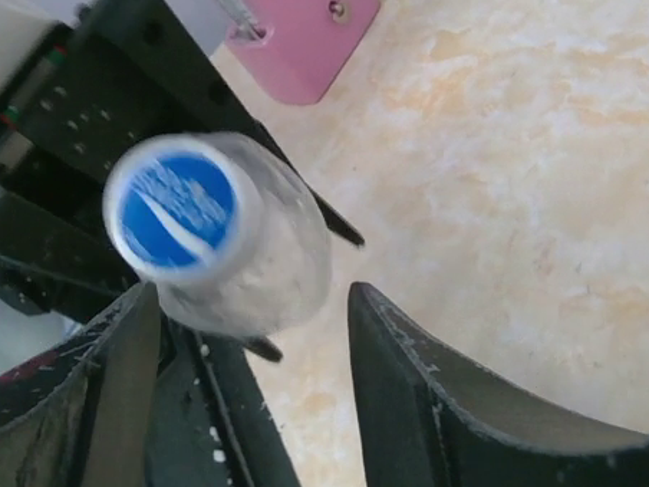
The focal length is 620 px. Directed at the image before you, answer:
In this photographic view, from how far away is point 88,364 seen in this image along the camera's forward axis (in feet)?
0.299

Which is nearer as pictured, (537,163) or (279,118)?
(537,163)

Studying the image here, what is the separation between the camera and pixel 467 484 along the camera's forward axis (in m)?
0.065

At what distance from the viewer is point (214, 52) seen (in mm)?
690

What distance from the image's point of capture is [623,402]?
25.7 cm

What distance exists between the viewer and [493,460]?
0.058m

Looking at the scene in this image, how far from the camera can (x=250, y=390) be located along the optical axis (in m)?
0.398

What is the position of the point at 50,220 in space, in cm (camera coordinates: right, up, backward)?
(-8.8, 0.7, -19.3)

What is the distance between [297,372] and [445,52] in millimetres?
237

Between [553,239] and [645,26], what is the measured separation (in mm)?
129

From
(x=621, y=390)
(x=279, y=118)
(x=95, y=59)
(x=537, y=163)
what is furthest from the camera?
(x=279, y=118)

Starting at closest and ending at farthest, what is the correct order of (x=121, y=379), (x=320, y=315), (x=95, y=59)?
(x=121, y=379) → (x=95, y=59) → (x=320, y=315)

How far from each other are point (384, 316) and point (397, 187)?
0.939 feet

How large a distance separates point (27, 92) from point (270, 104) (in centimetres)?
37.8

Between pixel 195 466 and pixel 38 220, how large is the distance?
24.6 cm

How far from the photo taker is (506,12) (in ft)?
1.344

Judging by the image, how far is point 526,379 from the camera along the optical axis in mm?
286

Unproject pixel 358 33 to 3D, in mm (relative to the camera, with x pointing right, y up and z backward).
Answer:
(27, 171, -502)

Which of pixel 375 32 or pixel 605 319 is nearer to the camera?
pixel 605 319

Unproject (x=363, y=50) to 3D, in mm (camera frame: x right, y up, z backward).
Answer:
(31, 155, -497)

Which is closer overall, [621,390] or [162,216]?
[162,216]

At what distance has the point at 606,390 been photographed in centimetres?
26.4
